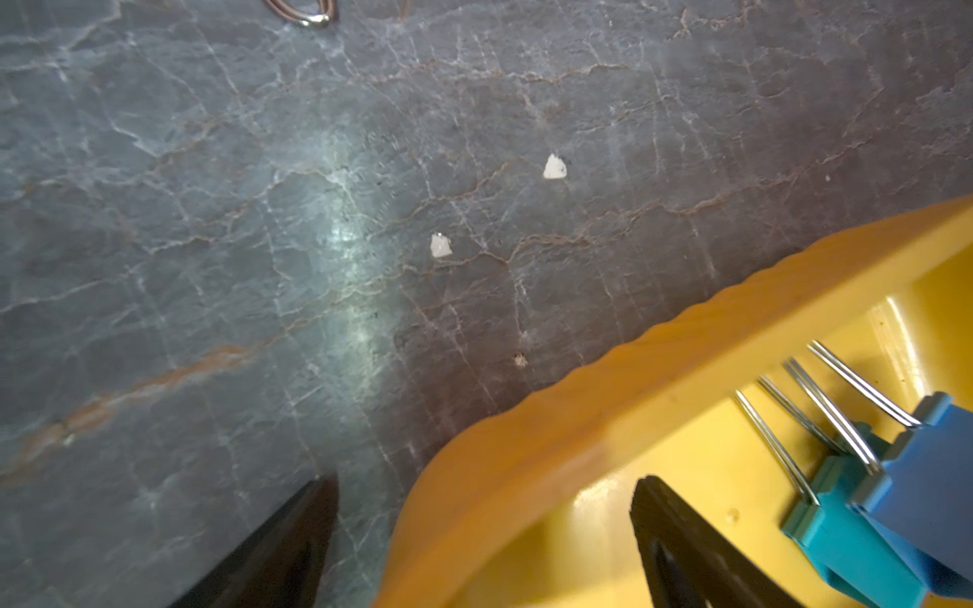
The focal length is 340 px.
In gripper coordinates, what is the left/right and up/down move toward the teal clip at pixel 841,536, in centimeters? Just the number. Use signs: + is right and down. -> 12.9, 3.8
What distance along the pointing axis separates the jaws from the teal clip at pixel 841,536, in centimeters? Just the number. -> 1.1
